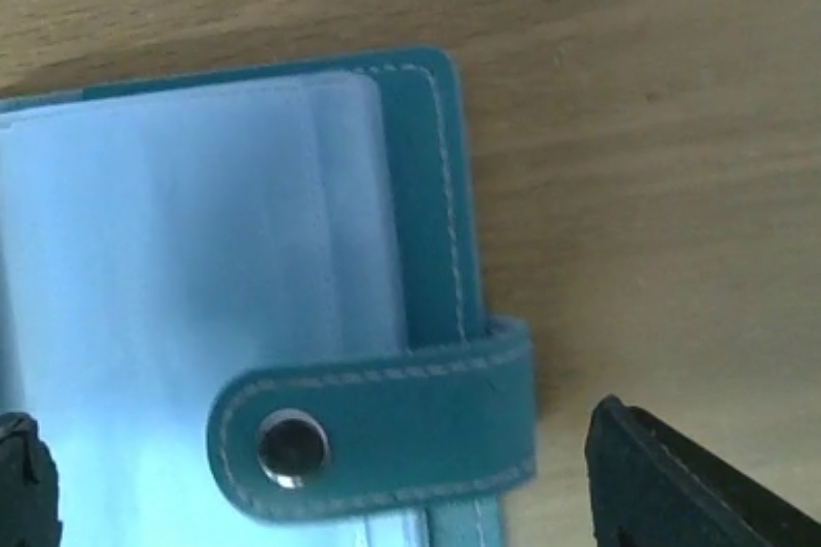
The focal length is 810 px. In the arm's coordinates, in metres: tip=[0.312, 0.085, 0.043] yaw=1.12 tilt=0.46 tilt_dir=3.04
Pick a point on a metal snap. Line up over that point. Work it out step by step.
Metal snap: pixel (295, 444)
Spot straight below the gripper: (338, 424)
Offset right in the image ≈ -0.005 m
Offset up in the image ≈ -0.003 m
Image right, in the arm's axes = (cos(yaw), sin(yaw)) = (cos(1.12), sin(1.12)) = (0.436, 0.900)
Image up, in the arm's axes = (-sin(yaw), cos(yaw)) = (-0.900, 0.436)
Move = offset right · image right + offset up · image up = -0.005 · (0.436, 0.900) + (-0.003) · (-0.900, 0.436) = (0.001, -0.006) m
Target = tip + move = (0.312, 0.085) + (0.001, -0.006) = (0.313, 0.079) m
Distance to move = √(0.001² + (-0.006)²) = 0.006 m
Lined up already (within 0.02 m)? 0.006 < 0.02, so yes
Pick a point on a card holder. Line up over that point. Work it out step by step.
Card holder: pixel (423, 429)
Spot straight below the gripper: (338, 424)
Offset right in the image ≈ 0.011 m
Offset up in the image ≈ 0.000 m
Image right, in the arm's axes = (cos(yaw), sin(yaw)) = (cos(1.12), sin(1.12)) = (0.436, 0.900)
Image up, in the arm's axes = (-sin(yaw), cos(yaw)) = (-0.900, 0.436)
Move = offset right · image right + offset up · image up = 0.011 · (0.436, 0.900) + 0.000 · (-0.900, 0.436) = (0.005, 0.010) m
Target = tip + move = (0.312, 0.085) + (0.005, 0.010) = (0.317, 0.095) m
Distance to move = √(0.005² + 0.010²) = 0.011 m
Lined up already (within 0.02 m)? 0.011 < 0.02, so yes
